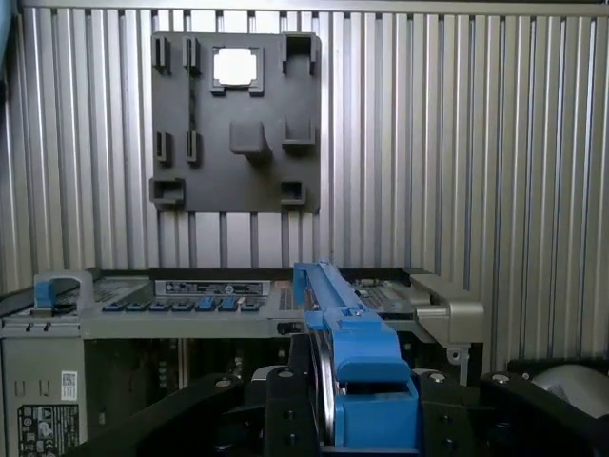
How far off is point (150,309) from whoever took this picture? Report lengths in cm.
32.8 cm

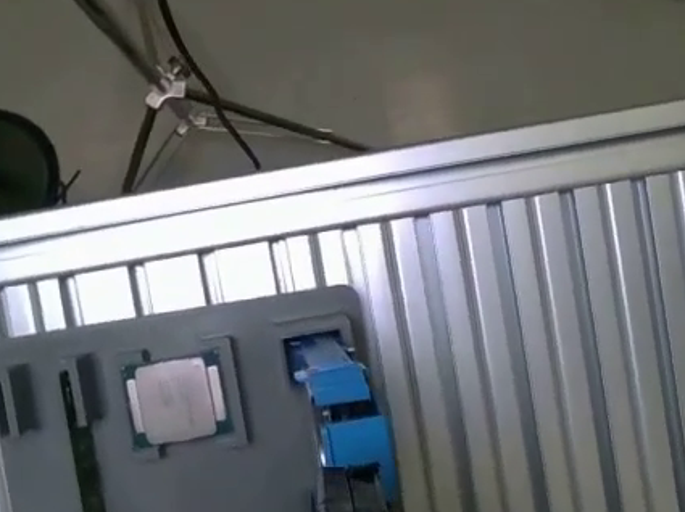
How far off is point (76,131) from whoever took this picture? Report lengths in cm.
114.3 cm

